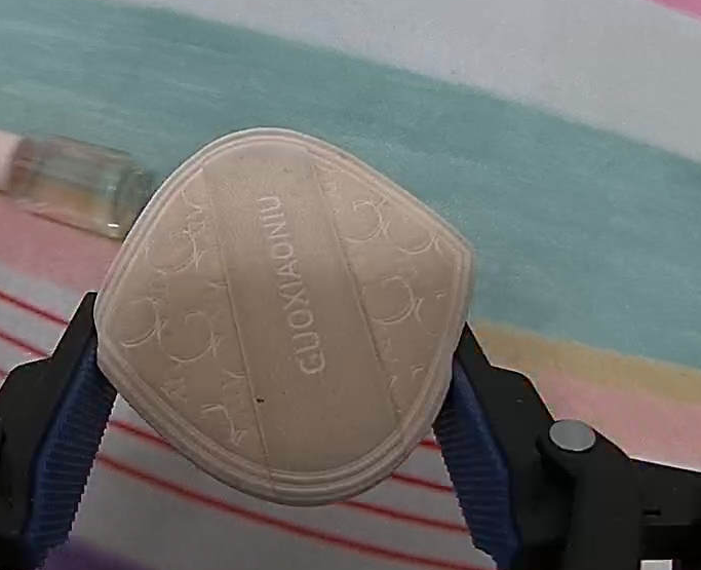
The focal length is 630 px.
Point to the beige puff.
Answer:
(284, 312)

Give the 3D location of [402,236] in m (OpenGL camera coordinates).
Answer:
(0.009, 0.008, -0.112)

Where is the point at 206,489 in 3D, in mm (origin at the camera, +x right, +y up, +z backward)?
(-42, -65, -187)

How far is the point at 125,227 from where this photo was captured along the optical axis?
20.3cm

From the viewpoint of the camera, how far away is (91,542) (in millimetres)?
178

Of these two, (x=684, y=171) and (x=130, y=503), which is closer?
(x=130, y=503)

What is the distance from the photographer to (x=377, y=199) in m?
0.11

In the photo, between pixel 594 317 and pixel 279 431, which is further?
pixel 594 317

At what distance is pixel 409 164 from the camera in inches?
8.72

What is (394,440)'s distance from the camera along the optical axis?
0.10 metres

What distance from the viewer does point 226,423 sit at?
94mm

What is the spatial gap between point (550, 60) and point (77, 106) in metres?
0.19

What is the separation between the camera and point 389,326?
0.10 m

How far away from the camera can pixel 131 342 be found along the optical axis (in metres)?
0.10

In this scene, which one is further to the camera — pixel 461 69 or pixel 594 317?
pixel 461 69

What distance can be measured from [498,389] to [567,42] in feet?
0.65

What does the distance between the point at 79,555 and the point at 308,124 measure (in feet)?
0.55

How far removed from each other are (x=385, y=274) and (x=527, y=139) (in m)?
0.14
